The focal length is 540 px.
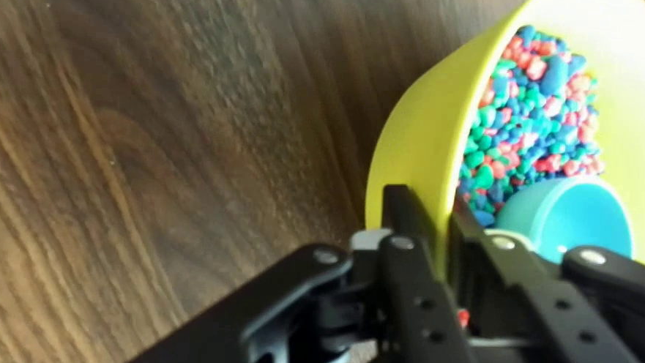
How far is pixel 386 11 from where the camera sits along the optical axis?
0.781 ft

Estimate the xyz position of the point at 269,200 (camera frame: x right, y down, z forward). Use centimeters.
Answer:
(-2.3, 0.8, 23.5)

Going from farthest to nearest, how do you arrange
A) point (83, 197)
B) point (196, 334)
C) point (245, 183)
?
point (245, 183)
point (83, 197)
point (196, 334)

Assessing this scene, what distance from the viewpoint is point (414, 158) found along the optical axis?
6.84 inches

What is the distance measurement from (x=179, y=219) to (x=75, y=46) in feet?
0.253

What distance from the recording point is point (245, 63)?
8.58 inches

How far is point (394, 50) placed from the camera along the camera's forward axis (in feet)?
0.800

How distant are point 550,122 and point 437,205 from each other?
4.97 inches

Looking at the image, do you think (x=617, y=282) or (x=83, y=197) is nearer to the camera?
(x=617, y=282)

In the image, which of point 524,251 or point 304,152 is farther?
point 304,152

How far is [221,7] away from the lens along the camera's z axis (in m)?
0.209

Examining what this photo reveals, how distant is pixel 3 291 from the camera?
0.201 metres

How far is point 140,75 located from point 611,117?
21.9 cm

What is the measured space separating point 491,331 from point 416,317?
0.105 ft

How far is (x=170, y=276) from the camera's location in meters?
0.225

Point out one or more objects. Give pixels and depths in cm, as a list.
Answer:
- yellow bowl (427,128): 17.2 cm

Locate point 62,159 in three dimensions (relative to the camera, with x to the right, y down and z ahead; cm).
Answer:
(-9.6, -0.8, 19.9)

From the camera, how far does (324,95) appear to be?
0.770ft
